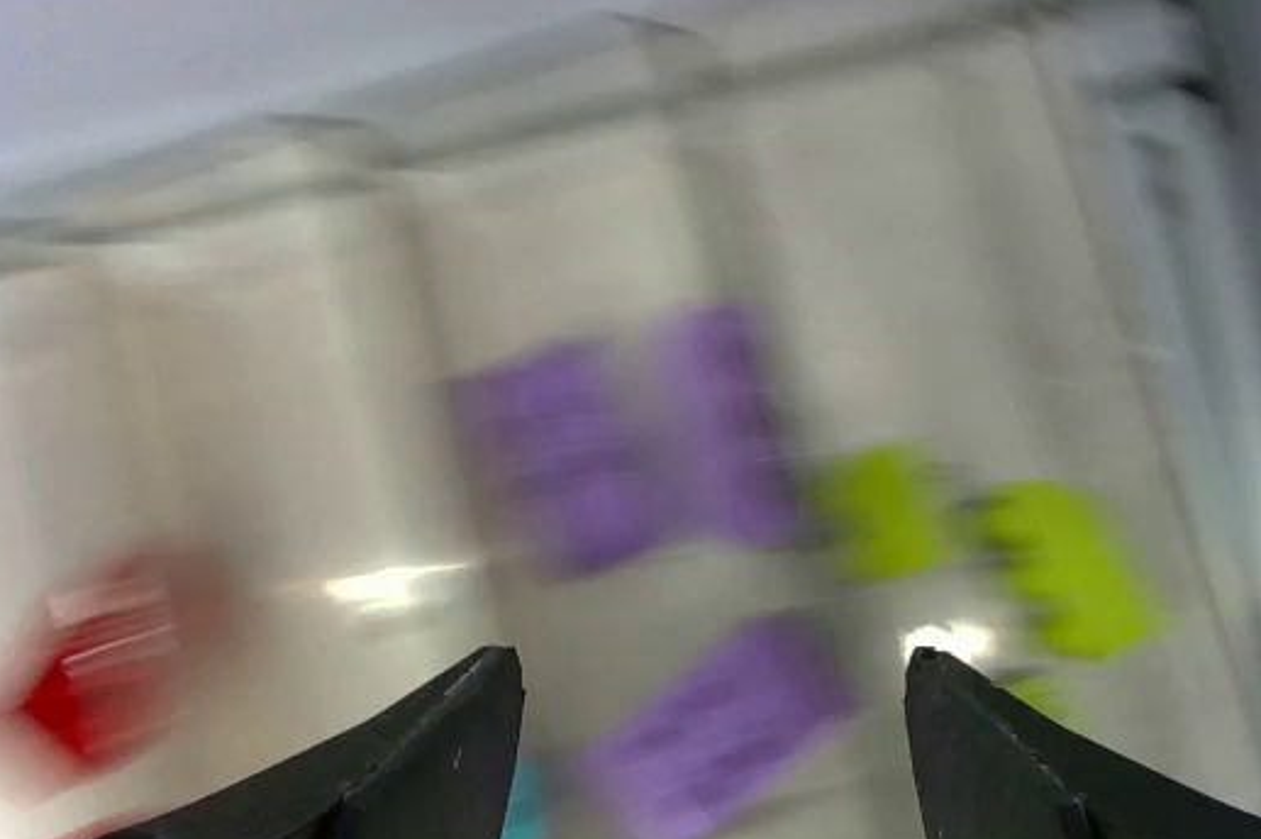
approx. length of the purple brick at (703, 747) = 6 cm
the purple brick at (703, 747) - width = 3 cm
